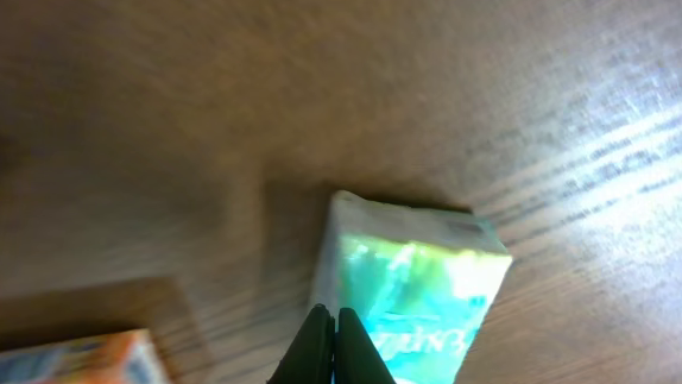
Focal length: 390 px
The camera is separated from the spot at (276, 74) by 11.1cm.
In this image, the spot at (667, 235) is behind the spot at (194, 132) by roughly 2.3cm.
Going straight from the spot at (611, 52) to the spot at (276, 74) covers 9.8cm.
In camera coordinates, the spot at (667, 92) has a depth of 11.8cm.
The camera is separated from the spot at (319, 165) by 12.4cm.
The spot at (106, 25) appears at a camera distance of 10.4cm.
